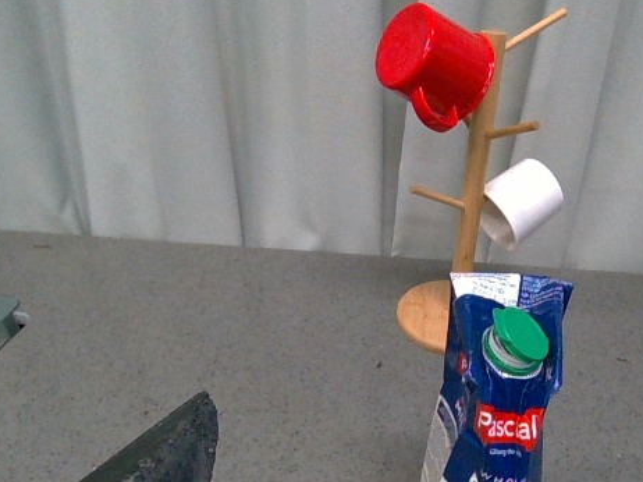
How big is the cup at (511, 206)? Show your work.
Real size: about 8.5 cm
Edges: (484, 230), (550, 173)
Apparent size = sqrt((550 - 484)^2 + (230 - 173)^2) = 87 px
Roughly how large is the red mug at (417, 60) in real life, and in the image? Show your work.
Real size: about 9.2 cm
Edges: (380, 41), (483, 95)
Apparent size = sqrt((483 - 380)^2 + (95 - 41)^2) = 116 px
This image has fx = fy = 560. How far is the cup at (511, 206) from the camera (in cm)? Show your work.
Distance = focal length * real size / apparent size = 560 * 8.5 / 87 = 54.7 cm
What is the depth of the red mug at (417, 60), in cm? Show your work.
Distance = focal length * real size / apparent size = 560 * 9.2 / 116 = 44.4 cm
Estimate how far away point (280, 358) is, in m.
0.545
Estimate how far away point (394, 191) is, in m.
0.689
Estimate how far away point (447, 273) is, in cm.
70.3
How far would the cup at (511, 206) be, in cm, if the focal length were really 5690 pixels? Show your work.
Distance = focal length * real size / apparent size = 5690 * 8.5 / 87 = 555.9 cm
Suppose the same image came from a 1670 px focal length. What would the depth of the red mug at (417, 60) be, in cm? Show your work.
Distance = focal length * real size / apparent size = 1670 * 9.2 / 116 = 132.4 cm
